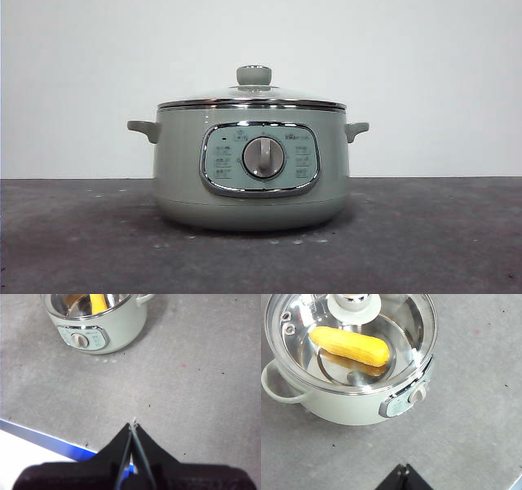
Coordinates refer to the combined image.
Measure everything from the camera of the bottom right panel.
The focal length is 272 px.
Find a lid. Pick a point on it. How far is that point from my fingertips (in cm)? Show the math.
Where the fingertips would meet: pixel (403, 473), depth: about 13.3 cm
Lid: pixel (405, 310), depth: about 45.5 cm
Ahead = object depth - fingertip depth = 45.5 - 13.3 = 32.2 cm
Right of the fingertips: about 0.3 cm
Down from the fingertips: about -20.6 cm
Total distance = sqrt(ahead^2 + right^2 + down^2) = sqrt(32.2^2 + 0.3^2 + (-20.6)^2) = 38.2 cm
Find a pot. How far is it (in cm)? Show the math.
Location: (351, 403)
Edge pixels: (271, 349), (432, 349)
Size in the image = 432 - 271 = 161 px
True size: about 21.7 cm
Depth = focal length * true size / size in the image = 272 * 21.7 / 161 = 36.7 cm
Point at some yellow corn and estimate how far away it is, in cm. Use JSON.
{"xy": [350, 344], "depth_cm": 42.9}
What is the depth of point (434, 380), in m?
0.53
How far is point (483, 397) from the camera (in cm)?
52.4
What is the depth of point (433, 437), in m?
0.48
